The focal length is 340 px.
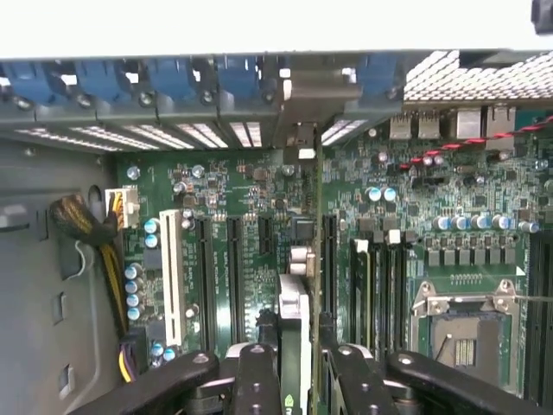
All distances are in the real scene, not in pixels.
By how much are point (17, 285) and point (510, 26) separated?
0.189 metres

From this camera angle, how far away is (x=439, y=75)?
14.5cm

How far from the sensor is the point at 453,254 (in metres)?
0.226

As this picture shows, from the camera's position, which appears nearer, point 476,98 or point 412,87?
point 412,87

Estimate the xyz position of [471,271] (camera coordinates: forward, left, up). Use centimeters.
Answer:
(23.3, -13.5, -4.2)

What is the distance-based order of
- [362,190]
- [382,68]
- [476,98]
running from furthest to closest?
1. [362,190]
2. [476,98]
3. [382,68]

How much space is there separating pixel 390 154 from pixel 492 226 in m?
0.086

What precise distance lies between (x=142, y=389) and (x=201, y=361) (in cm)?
1.8

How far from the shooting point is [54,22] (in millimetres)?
70

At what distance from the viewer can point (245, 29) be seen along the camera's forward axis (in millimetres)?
72

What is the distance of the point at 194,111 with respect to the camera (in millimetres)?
115

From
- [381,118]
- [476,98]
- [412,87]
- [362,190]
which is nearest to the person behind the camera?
[381,118]

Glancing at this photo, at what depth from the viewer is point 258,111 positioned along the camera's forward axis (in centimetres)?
11.6

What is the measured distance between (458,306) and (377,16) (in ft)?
0.722

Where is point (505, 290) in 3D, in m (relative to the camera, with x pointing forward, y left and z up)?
(0.234, -0.160, -0.055)

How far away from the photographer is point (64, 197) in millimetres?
161

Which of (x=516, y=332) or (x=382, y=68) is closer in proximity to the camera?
(x=382, y=68)

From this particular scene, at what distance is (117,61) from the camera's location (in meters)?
0.101

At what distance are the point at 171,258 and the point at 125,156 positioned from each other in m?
0.074

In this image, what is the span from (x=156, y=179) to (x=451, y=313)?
0.220 m

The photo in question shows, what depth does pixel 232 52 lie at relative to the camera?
0.072 m

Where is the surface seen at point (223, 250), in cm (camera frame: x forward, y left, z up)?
(22.8, 3.5, -2.6)

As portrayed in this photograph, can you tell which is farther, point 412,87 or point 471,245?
point 471,245
